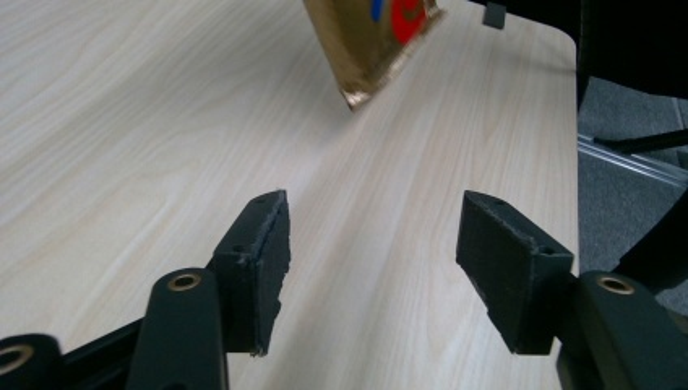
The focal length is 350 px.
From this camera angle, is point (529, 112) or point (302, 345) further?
point (529, 112)

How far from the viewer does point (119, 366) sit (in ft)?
0.201

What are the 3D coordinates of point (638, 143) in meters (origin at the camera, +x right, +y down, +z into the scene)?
(1.009, -0.177, 1.198)

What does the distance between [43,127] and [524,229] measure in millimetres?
266

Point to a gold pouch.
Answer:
(365, 49)

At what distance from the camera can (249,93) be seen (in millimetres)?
252

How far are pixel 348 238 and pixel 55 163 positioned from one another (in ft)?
0.567

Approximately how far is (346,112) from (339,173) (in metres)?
0.055

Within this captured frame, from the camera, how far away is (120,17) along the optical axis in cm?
28.5

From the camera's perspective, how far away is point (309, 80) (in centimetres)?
26.8

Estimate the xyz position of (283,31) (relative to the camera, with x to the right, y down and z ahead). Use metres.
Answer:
(-0.053, -0.140, 0.302)

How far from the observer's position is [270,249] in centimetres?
8.2

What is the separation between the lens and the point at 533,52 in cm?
33.1

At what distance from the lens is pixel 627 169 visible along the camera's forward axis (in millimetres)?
1204

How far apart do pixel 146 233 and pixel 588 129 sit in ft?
5.053

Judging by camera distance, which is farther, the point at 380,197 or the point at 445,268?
the point at 380,197

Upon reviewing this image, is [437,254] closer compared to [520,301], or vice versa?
[520,301]

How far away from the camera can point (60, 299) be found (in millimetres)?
160
